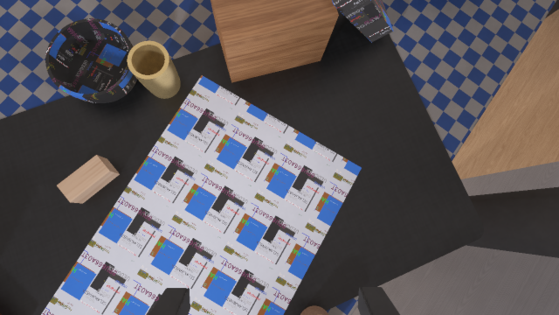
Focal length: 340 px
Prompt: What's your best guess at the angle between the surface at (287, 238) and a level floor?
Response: roughly 0°

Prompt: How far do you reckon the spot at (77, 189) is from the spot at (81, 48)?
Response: roughly 0.161 m

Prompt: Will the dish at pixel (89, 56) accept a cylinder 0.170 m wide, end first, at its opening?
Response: no

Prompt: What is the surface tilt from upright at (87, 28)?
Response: roughly 4°

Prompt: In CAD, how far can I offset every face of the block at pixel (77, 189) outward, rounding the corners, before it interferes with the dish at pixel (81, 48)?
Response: roughly 0.057 m

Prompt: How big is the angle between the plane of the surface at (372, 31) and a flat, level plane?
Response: roughly 90°

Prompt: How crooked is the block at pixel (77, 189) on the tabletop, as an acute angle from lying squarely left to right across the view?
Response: roughly 41°

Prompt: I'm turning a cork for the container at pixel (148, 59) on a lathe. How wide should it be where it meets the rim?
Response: roughly 0.031 m

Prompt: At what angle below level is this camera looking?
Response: roughly 79°

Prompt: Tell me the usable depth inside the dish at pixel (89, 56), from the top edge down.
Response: roughly 0.030 m

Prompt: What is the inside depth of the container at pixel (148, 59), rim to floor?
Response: roughly 0.054 m

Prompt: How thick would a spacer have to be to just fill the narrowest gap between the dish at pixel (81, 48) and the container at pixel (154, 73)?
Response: roughly 0.006 m

